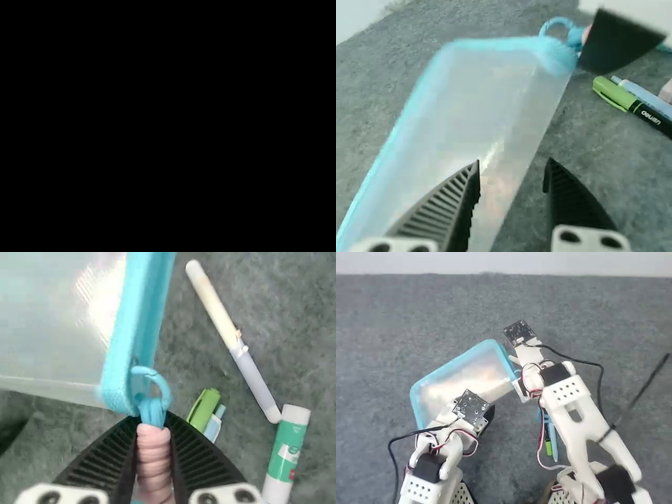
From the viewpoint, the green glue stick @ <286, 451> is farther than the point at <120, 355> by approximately 8 centimetres.
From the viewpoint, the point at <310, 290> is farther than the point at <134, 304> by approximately 8 centimetres.
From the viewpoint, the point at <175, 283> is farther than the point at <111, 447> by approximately 9 centimetres.
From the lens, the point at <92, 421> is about 19 centimetres away.
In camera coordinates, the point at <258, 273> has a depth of 19 centimetres.
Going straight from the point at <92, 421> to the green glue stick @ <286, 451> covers 16 centimetres.
